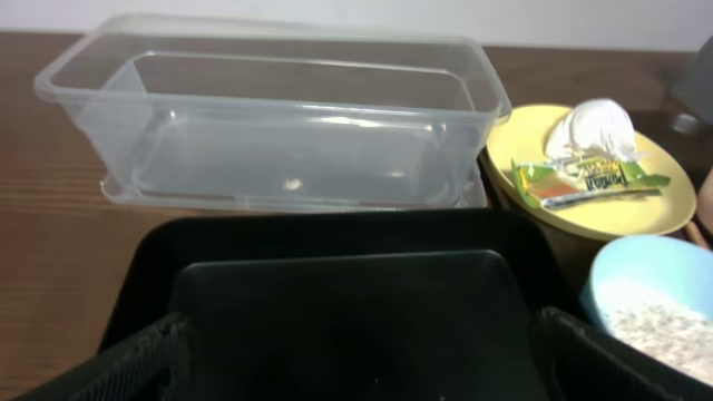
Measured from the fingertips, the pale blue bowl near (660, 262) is 0.255 metres away.
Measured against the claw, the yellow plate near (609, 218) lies right.
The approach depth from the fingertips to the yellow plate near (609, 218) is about 0.205 metres.
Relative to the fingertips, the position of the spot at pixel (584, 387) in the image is lower.
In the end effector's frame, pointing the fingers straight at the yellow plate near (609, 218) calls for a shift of 0.220 metres right and 0.080 metres down.
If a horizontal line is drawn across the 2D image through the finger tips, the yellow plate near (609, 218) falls above it.
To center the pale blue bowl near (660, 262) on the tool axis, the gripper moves 0.206 metres right and 0.073 metres down.
